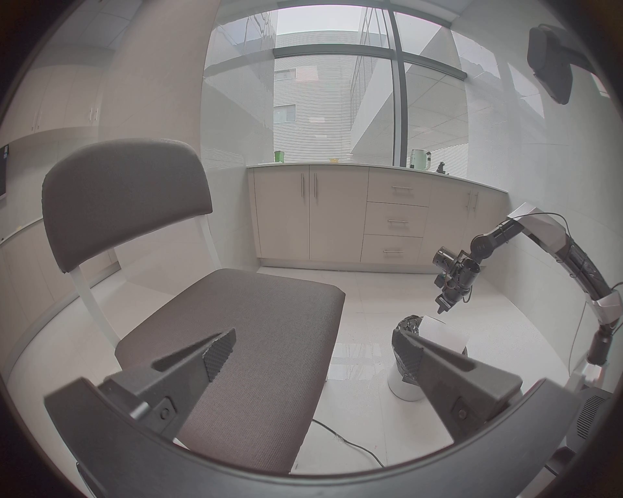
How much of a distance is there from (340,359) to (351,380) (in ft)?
0.34

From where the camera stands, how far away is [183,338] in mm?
221

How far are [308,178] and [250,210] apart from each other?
44.8cm

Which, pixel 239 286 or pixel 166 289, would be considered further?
pixel 166 289

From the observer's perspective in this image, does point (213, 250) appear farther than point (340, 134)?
No

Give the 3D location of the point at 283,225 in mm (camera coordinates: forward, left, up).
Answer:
(1150, 185, 159)

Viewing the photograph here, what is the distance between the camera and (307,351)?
8.94 inches

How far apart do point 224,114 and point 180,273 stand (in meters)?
0.90

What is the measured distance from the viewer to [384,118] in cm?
120.3

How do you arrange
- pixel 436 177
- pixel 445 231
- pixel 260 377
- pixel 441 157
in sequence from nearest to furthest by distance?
pixel 260 377, pixel 436 177, pixel 445 231, pixel 441 157

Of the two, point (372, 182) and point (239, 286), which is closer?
point (239, 286)

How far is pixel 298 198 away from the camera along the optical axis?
1.06 metres

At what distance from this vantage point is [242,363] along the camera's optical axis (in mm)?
198

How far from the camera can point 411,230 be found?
1054 mm

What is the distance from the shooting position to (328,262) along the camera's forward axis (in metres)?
1.27

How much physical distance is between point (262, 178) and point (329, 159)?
2.427ft

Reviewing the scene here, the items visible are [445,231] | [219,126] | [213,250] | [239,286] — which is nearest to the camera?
[239,286]

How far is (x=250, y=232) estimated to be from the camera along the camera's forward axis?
1.14m

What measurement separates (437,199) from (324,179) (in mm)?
782

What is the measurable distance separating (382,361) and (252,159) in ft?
4.51

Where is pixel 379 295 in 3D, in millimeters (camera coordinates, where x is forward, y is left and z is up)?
(1020, -449, -307)

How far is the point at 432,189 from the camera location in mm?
925

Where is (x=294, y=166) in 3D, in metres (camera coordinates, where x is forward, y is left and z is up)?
(0.984, 0.098, 0.511)
